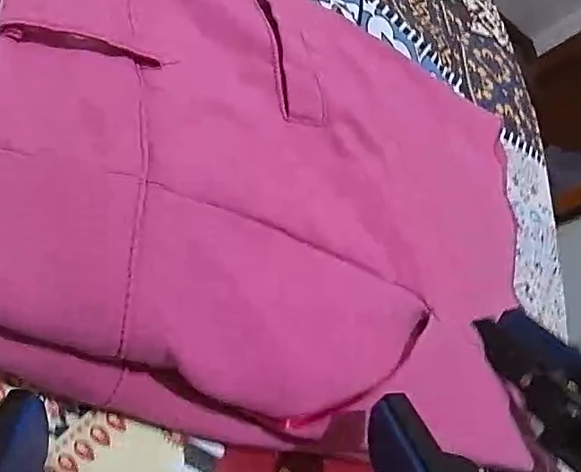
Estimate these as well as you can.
- Depth reading at the point at column 141, row 450? Answer in m.
- 0.110 metres.
- Work out whether the point at column 39, row 22 or the point at column 317, row 108 is the more distant one.
- The point at column 317, row 108.
- Please compute the straight-line distance between the point at column 200, row 1 and the point at column 164, row 80. Answer in m.
- 0.050 metres.
- How far is the point at column 303, row 96 to the point at column 39, row 22? Answer in m.
- 0.093 metres.
